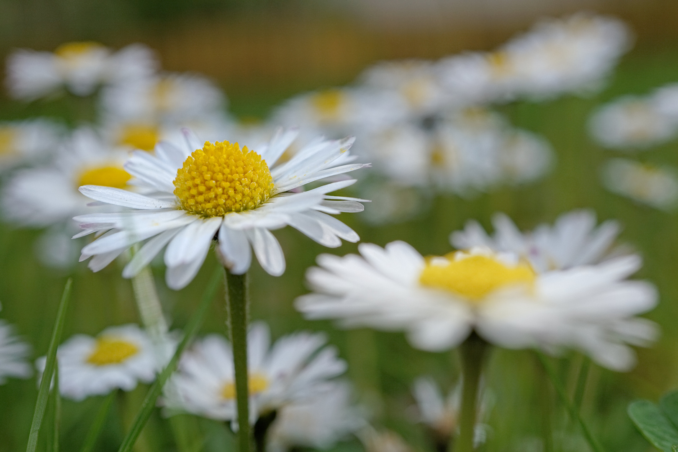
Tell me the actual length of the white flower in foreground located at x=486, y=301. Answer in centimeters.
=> 2.4 cm
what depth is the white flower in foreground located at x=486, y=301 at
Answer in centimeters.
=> 6.2 cm
